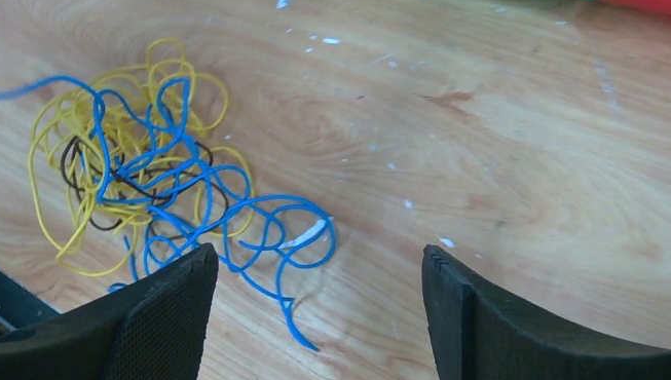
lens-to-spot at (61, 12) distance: 30 cm
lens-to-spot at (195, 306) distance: 13 cm
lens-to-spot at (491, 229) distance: 21 cm
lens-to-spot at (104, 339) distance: 8 cm
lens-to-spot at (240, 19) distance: 26 cm
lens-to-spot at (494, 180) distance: 21 cm
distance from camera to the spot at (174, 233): 25 cm
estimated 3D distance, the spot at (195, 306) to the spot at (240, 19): 19 cm
